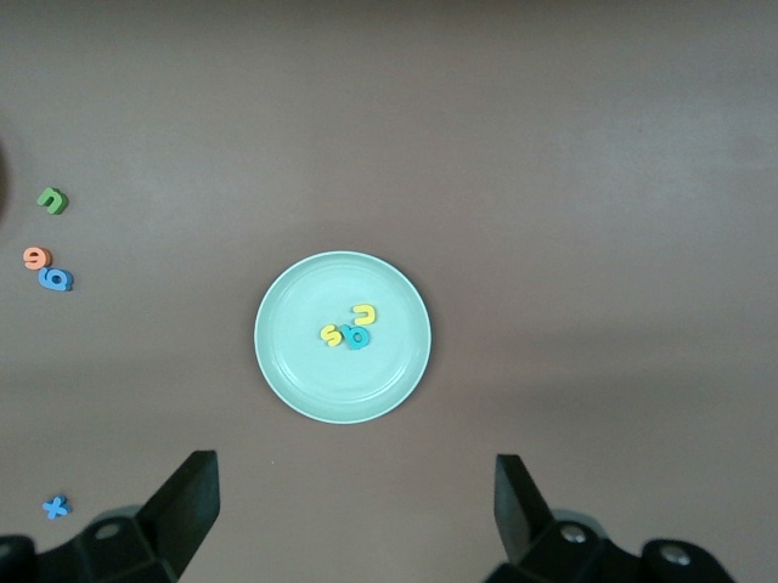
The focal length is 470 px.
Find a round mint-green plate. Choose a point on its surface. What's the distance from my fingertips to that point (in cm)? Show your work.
Where the fingertips would meet: at (361, 464), depth ≈ 16.4 cm
Round mint-green plate: at (338, 383), depth ≈ 55.8 cm
Forward = object depth − fingertip depth = 55.8 − 16.4 = 39.4 cm
Right of the fingertips ≈ -5.3 cm
Down from the fingertips ≈ 4.7 cm
Distance = √(forward² + right² + down²) = √(39.4² + (-5.3)² + 4.7²) = 40.0 cm
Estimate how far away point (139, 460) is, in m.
0.574
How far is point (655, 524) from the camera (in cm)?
58.3
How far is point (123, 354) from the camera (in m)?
0.559
